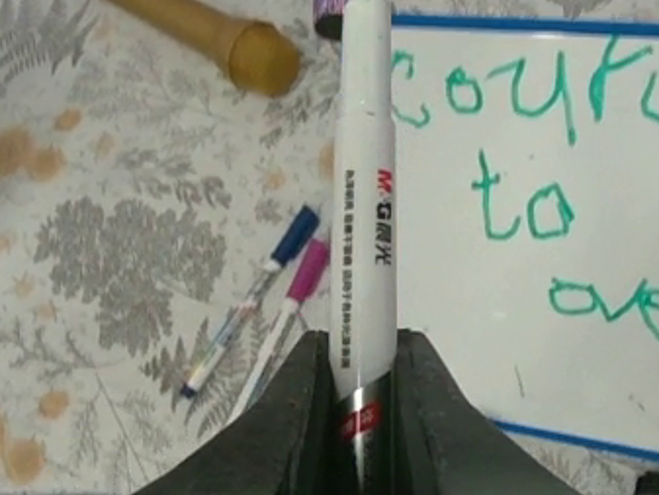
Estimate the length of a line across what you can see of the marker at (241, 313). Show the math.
Real size ≈ 13.7 cm
Edges: (185, 395), (312, 212)
Apparent size = √((312 - 185)² + (395 - 212)²) = 223 px
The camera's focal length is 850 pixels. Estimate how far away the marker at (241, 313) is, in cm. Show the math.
Depth = focal length · real size / apparent size = 850 · 13.7 / 223 = 52.2 cm
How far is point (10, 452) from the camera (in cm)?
54.2
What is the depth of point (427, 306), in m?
0.427
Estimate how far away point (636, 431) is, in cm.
41.4
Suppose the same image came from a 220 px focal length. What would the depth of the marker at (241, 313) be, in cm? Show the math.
Depth = focal length · real size / apparent size = 220 · 13.7 / 223 = 13.5 cm
